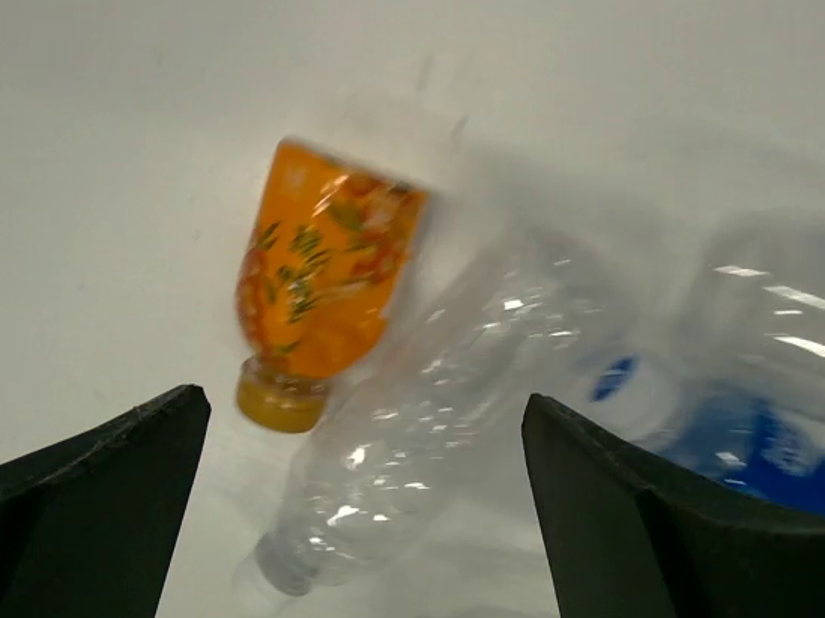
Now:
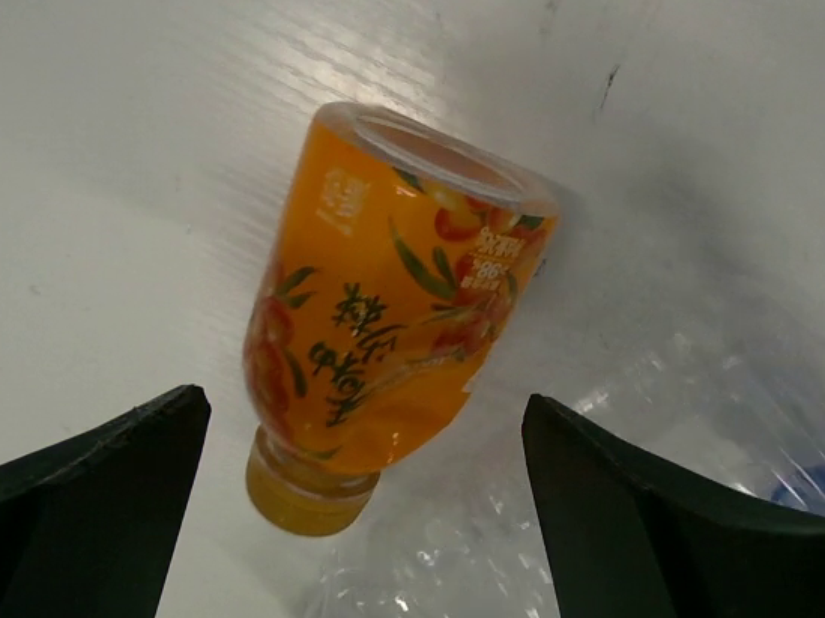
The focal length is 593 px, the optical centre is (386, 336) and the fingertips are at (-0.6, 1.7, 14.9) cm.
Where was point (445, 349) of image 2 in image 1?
[361, 274]
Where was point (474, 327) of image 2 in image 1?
[377, 259]
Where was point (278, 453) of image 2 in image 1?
[260, 364]
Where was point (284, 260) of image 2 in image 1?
[262, 222]
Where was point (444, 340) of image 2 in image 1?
[359, 267]
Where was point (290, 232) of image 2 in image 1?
[265, 204]
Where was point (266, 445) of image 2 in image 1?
[251, 366]
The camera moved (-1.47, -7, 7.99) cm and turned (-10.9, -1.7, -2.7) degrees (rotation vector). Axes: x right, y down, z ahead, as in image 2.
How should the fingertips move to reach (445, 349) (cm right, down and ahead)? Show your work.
In image 1: (361, 274)
Lens distortion: small
Corrected for the turn = (361, 274) rotated by (10.9, 1.7, 2.7) degrees = (384, 156)
Parallax in y = 156 − 349 = -193 px
Pixels from centre = 156 − 336 = -180 px
Depth = (focal length × move down − pixels from centre × move ahead) ÷ parallax = (593 × (-7) − (-180) × 7.99) ÷ (-193) = (-4151 − (-1438.2)) ÷ (-193) = -2712.8 ÷ (-193) = 14.1 cm
Right of the camera = (x − centre x) × depth ÷ focal length = (445 − 386) × 14.1 ÷ 593 = 1.4 cm
Down from the camera = (y − centre y) × depth ÷ focal length = (349 − 336) × 14.1 ÷ 593 = 0.3 cm
From the fingertips = (right, down, depth) − fingertips = (1.4, 0.3, 14.1) − (-0.6, 1.7, 14.9) = (2.0, -1.4, -0.8) cm
If I closed now, would that point be between the fingertips? maybe
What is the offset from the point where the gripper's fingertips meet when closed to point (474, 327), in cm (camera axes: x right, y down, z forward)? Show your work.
In image 1: (377, 259)
Lens distortion: small
Corrected for the turn = (377, 259) rotated by (10.9, 1.7, 2.7) degrees = (401, 140)
Parallax in y = 140 − 327 = -187 px
Pixels from centre = 140 − 336 = -196 px
Depth = (focal length × move down − pixels from centre × move ahead) ÷ parallax = (593 × (-7) − (-196) × 7.99) ÷ (-187) = (-4151 − (-1566.04)) ÷ (-187) = -2584.96 ÷ (-187) = 13.8 cm
Right of the camera = (x − centre x) × depth ÷ focal length = (474 − 386) × 13.8 ÷ 593 = 2.0 cm
Down from the camera = (y − centre y) × depth ÷ focal length = (327 − 336) × 13.8 ÷ 593 = -0.2 cm
From the fingertips = (right, down, depth) − fingertips = (2.0, -0.2, 13.8) − (-0.6, 1.7, 14.9) = (2.6, -1.9, -1.1) cm
If I closed now, would that point be between the fingertips? no
